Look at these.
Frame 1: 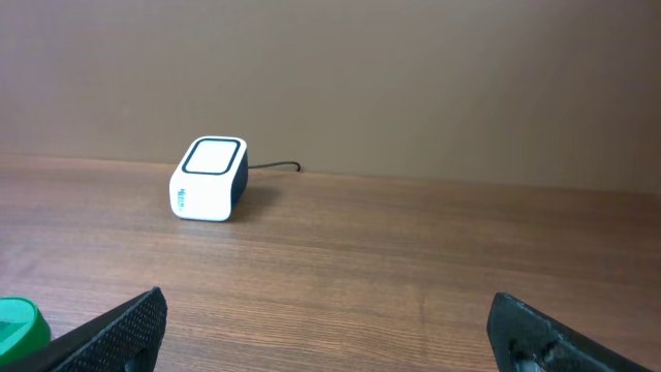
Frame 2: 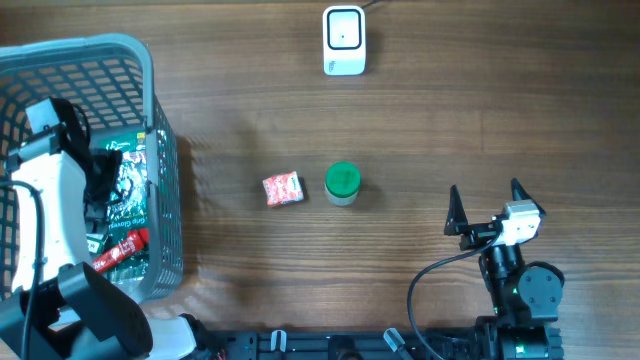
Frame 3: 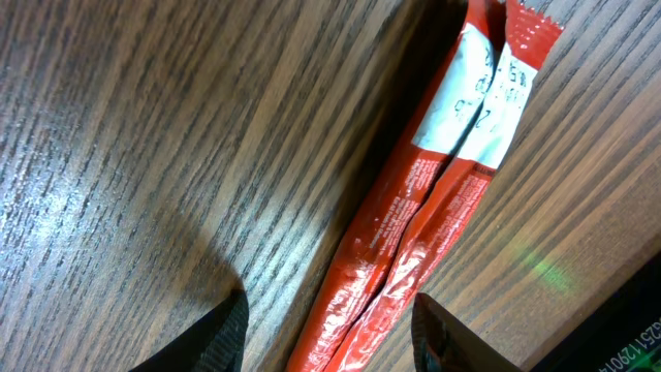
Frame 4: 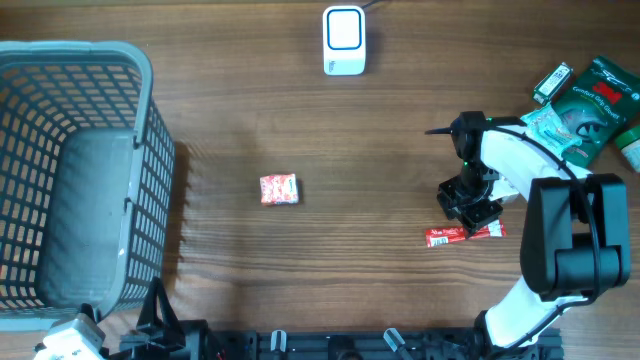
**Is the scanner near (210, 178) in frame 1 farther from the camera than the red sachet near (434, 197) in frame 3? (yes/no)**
Yes

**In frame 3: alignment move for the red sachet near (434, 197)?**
2.5 centimeters to the right and 3.6 centimeters up

